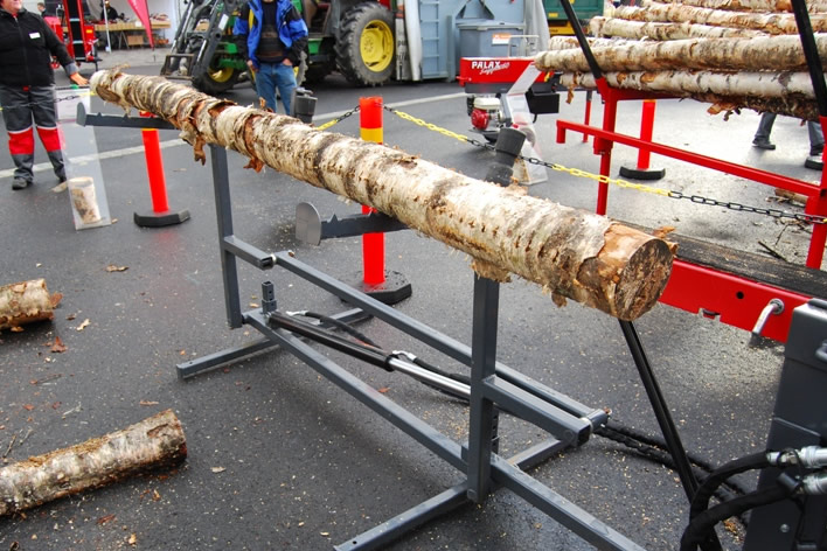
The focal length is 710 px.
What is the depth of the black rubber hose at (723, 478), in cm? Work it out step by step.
Edges: (689, 509), (766, 454)
Real size ≈ 22.4 cm
Size in the image = √((766 − 689)² + (509 − 454)²) = 95 px
Distance = focal length × real size / size in the image = 710 × 22.4 / 95 = 167.4 cm
